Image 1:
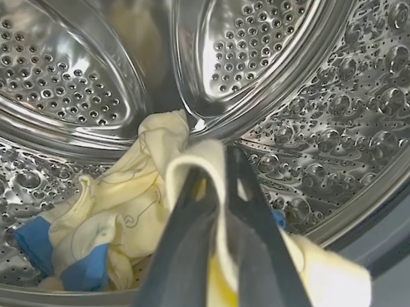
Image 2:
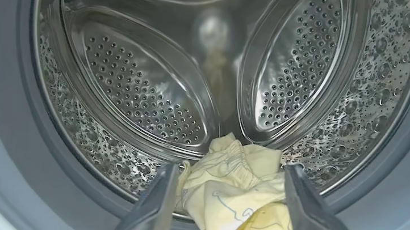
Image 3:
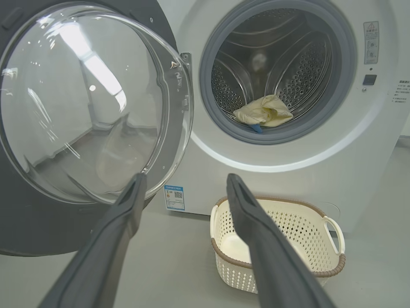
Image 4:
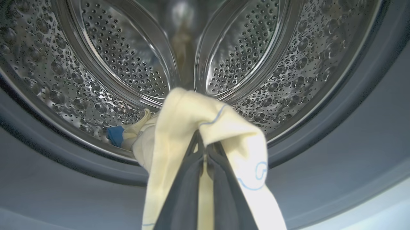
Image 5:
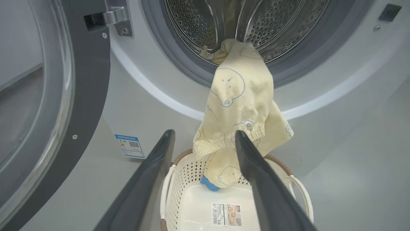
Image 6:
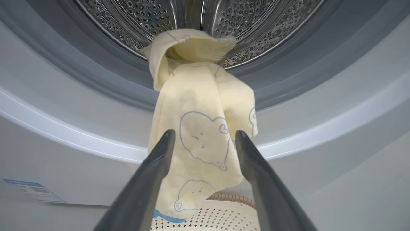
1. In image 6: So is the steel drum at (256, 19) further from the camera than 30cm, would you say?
Yes.
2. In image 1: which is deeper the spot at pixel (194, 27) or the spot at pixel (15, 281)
The spot at pixel (194, 27), it's more distant.
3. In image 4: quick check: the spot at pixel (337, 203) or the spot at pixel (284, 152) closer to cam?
Going with the spot at pixel (337, 203).
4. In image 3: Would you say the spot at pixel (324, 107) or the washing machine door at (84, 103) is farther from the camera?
The farther one is the spot at pixel (324, 107).
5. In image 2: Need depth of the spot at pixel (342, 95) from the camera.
Roughly 47.1cm.
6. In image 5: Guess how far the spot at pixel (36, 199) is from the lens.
The spot at pixel (36, 199) sits about 19.4cm away.
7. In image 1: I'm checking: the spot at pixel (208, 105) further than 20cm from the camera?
Yes.
